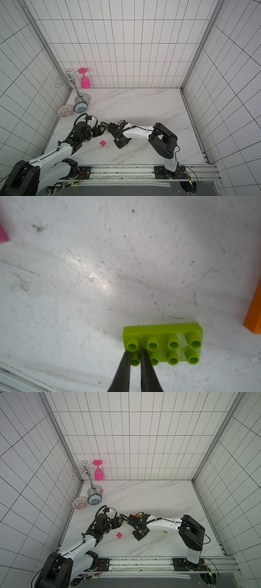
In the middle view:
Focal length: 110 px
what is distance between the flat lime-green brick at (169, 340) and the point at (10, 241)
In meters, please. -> The 3D distance between the flat lime-green brick at (169, 340) and the point at (10, 241) comes to 0.132 m.
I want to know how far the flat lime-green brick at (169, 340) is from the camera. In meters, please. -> The range from the camera to the flat lime-green brick at (169, 340) is 0.084 m.
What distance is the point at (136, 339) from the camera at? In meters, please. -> The range from the camera to the point at (136, 339) is 0.090 m.
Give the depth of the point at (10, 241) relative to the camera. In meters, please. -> The distance from the camera to the point at (10, 241) is 0.080 m.
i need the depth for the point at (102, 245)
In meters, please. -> The point at (102, 245) is at a depth of 0.075 m.
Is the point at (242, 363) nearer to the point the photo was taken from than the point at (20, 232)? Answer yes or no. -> No.
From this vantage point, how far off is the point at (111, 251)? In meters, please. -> Looking through the camera, the point at (111, 251) is about 0.076 m away.
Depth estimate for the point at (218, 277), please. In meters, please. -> Seen from the camera, the point at (218, 277) lies at a depth of 0.074 m.
